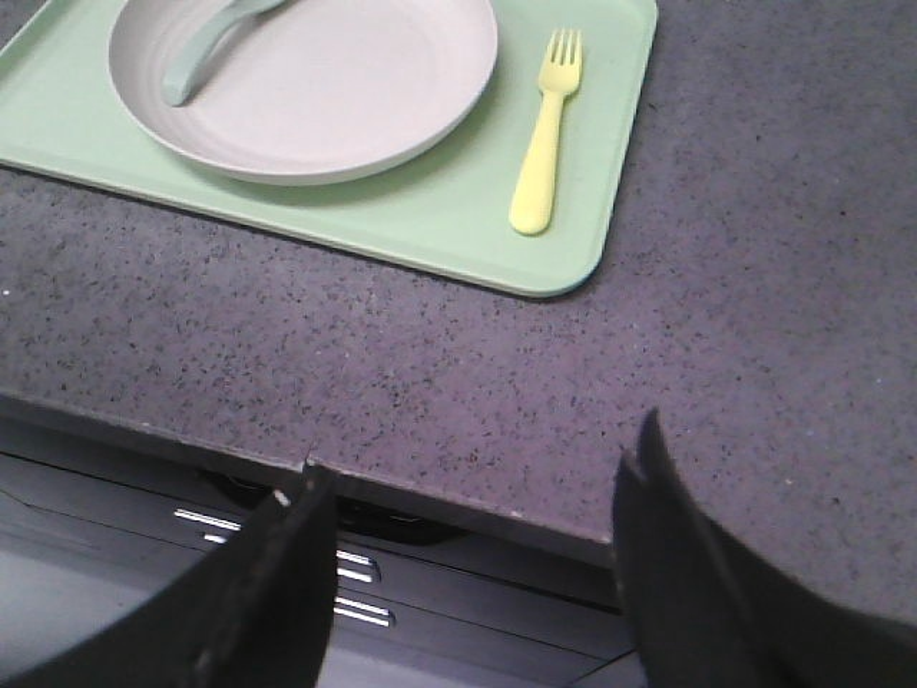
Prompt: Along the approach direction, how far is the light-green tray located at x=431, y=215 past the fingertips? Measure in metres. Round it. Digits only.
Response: 0.28

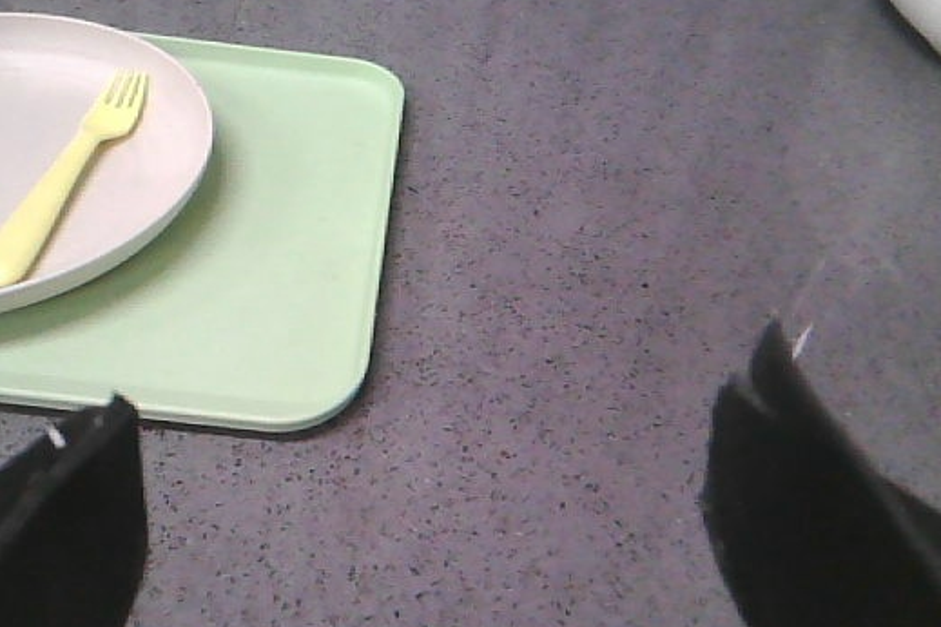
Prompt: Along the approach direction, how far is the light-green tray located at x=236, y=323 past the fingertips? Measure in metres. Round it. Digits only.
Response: 0.24

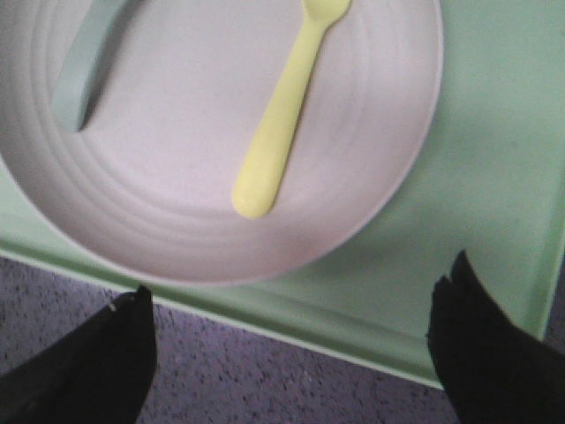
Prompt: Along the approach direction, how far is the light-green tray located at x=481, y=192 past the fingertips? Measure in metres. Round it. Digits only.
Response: 0.12

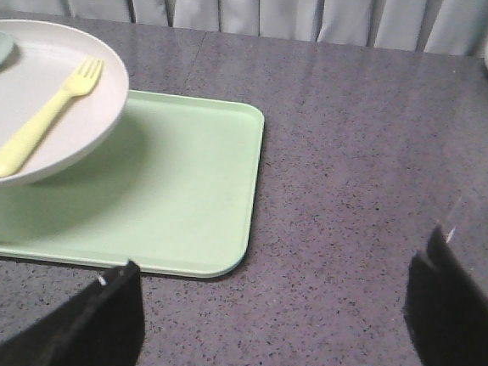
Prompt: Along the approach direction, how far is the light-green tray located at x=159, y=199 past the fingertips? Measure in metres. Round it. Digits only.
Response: 0.27

